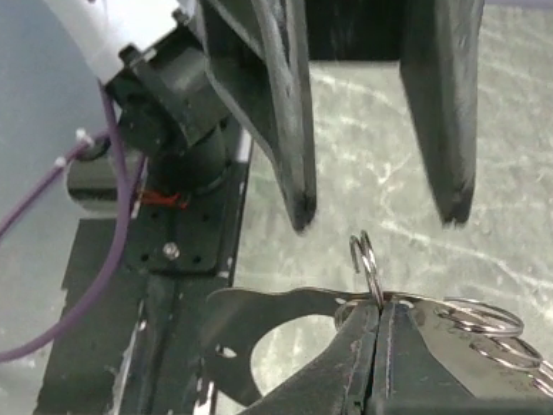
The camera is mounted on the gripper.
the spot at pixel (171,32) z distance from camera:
0.446 m
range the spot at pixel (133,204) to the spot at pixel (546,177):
0.365 m
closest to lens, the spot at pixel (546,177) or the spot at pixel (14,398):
the spot at pixel (14,398)
